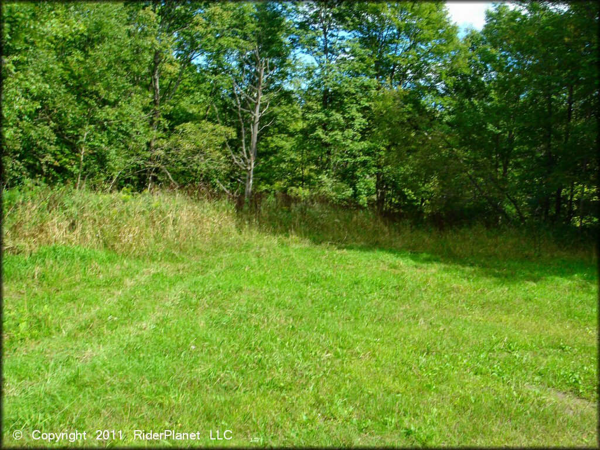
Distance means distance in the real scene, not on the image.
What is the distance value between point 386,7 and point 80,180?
518 inches

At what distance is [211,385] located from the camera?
4.32 metres

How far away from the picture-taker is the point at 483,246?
11.5 metres

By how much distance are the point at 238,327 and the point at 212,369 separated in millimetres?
1262

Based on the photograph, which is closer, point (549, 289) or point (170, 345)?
point (170, 345)

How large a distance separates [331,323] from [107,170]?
12292 millimetres

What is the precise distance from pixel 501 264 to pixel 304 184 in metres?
9.48

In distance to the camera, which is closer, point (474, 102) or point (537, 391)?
point (537, 391)

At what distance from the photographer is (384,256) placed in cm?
1055

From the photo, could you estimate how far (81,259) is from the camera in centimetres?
789

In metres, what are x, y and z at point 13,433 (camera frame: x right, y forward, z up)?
(-2.22, 3.46, -1.62)

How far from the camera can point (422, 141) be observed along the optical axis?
14.2m

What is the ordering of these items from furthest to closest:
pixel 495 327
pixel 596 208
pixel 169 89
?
1. pixel 169 89
2. pixel 596 208
3. pixel 495 327

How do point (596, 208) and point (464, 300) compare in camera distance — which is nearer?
point (464, 300)

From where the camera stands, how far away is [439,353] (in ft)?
17.0

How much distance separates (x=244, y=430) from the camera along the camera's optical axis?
3.57m

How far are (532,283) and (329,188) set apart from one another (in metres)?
9.04

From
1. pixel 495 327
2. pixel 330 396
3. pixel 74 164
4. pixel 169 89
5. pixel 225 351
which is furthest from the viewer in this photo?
pixel 169 89

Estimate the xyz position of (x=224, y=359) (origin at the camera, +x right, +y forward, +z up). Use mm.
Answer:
(-828, 4871, -1467)

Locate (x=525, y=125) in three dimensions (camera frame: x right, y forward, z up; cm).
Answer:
(656, 1296, 290)

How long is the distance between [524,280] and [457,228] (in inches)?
183

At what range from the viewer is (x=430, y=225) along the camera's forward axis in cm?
1371

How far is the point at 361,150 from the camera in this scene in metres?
17.6
